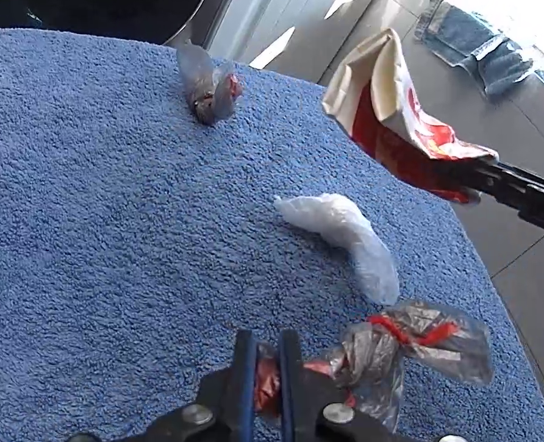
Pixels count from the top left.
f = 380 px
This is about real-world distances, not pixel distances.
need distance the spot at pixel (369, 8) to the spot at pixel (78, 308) Close to 109 cm.
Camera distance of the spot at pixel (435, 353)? Estimated at 14 cm.
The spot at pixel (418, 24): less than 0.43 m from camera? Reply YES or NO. NO.
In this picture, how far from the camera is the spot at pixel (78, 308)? It's 17 cm away.
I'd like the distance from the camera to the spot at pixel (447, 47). Roughly 76 cm.
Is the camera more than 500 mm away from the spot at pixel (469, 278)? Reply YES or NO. NO.
